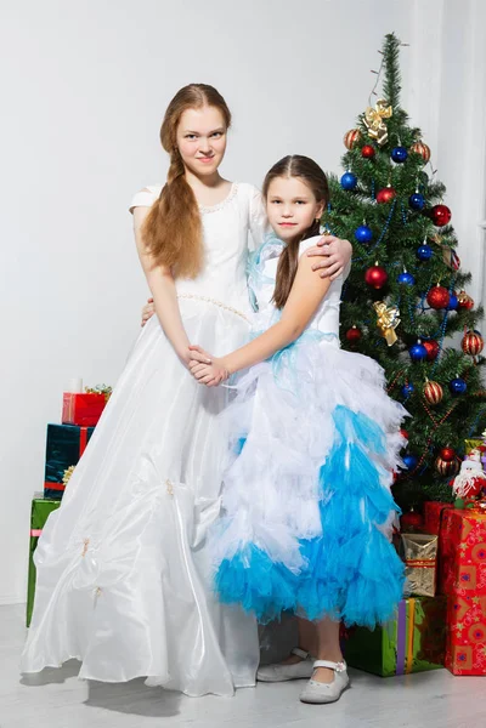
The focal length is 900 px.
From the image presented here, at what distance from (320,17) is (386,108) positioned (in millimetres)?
990

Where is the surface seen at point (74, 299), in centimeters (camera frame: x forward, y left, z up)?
(291, 54, 21)

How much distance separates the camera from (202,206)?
222 cm

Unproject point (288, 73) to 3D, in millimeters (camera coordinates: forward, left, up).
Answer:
(3305, -167, 1064)

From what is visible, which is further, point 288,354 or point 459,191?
point 459,191

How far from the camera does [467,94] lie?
343 cm

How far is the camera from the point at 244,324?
220 centimetres

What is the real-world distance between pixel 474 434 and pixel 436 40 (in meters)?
1.63

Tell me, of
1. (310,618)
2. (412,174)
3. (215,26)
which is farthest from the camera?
(215,26)

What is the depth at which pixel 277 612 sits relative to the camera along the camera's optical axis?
6.26 ft

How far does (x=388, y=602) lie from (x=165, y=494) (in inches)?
20.8

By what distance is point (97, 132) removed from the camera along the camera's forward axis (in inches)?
114

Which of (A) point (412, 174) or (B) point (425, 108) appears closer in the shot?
(A) point (412, 174)

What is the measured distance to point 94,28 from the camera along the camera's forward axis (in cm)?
288

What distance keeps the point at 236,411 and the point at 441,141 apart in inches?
71.1

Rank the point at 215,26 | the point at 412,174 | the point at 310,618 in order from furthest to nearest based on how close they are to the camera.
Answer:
the point at 215,26 → the point at 412,174 → the point at 310,618

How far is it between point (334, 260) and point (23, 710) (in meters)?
1.19

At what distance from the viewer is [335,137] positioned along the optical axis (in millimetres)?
3420

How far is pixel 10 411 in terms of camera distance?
9.23 feet

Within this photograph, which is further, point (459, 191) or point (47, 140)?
point (459, 191)

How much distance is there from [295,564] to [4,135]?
1640 millimetres

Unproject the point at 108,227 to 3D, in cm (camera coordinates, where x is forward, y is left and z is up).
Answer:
(295, 44, 45)

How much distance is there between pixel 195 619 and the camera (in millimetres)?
1928
